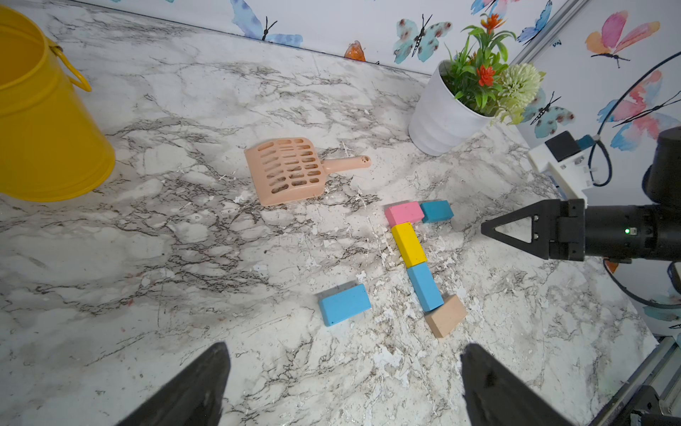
Prompt: If you rotated the image a half turn, which side of the tan block at [450, 314] would the light blue block at [346, 304] be on, right or left?
Response: Right

Prompt: Would shifting the light blue block at [346, 304] to the right, in the camera's view, reduce its clearance from the tan block at [450, 314]?
Response: Yes

